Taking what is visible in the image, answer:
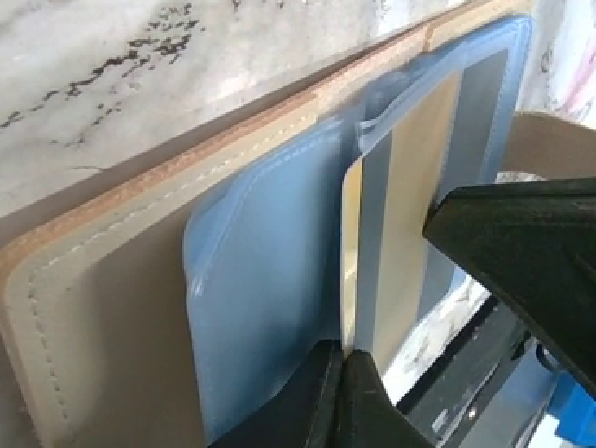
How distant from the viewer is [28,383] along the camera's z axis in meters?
0.08

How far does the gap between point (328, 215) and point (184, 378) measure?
41 millimetres

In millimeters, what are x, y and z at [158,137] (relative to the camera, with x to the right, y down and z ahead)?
(-19, -12, 92)

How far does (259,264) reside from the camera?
111 mm

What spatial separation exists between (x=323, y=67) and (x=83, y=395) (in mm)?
67

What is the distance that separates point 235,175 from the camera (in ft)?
0.33

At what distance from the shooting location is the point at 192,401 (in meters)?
0.12

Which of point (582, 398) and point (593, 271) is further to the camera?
point (582, 398)

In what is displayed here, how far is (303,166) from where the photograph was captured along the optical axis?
0.11 m

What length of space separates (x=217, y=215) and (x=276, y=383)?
46 mm

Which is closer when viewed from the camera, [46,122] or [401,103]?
[46,122]

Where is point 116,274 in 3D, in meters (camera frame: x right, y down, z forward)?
(-0.024, 0.007, 0.089)

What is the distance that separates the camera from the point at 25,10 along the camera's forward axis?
0.233 feet

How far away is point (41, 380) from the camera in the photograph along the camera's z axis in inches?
3.33

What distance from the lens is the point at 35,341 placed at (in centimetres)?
8.2

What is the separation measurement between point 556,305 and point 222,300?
0.10 m

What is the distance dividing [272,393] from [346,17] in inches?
2.88

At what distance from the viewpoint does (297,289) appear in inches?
4.91

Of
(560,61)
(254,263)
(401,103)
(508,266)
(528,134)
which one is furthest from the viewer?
(560,61)

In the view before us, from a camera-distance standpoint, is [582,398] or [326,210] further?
[582,398]

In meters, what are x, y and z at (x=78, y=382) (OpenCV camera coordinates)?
(-0.030, 0.022, 0.090)

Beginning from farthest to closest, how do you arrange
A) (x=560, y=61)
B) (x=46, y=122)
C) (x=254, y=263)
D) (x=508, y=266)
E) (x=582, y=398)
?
(x=582, y=398)
(x=560, y=61)
(x=508, y=266)
(x=254, y=263)
(x=46, y=122)
